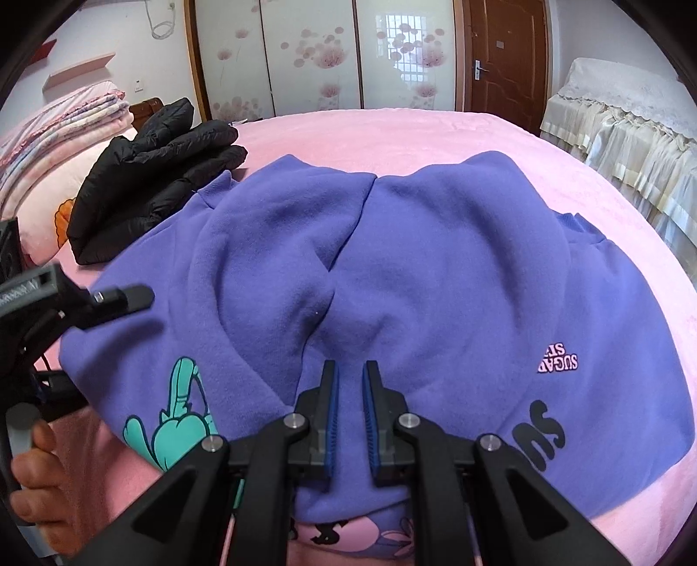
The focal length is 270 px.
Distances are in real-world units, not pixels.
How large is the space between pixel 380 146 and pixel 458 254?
43.4 centimetres

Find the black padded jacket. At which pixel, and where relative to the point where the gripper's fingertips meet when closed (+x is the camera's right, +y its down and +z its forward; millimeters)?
(153, 183), offset (-258, -186, 124)

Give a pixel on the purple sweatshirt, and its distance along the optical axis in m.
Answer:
(436, 270), 0.137 m

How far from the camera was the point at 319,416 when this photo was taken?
3.18 inches

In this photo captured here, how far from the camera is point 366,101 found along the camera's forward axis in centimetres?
154.6

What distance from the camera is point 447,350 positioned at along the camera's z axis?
0.379 ft

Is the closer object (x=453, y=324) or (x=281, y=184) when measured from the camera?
(x=453, y=324)

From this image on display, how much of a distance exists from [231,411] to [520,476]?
0.10 m

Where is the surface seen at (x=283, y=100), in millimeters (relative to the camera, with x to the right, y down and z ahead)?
(-515, -1522, 1589)

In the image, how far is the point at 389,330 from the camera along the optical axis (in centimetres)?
12.3

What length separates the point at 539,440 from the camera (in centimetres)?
8.4

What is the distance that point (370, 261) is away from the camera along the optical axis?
0.14 m

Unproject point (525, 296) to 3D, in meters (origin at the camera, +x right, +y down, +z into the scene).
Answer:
(0.088, -0.001, 0.114)

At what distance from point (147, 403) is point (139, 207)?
0.908 ft

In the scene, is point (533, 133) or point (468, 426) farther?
point (533, 133)

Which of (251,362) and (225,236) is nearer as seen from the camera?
(251,362)

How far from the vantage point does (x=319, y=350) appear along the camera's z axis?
4.88 inches

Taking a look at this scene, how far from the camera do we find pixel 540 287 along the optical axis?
0.363ft

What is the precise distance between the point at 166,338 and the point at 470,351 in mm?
163

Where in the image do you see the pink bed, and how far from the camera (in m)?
(392, 135), 0.544 m
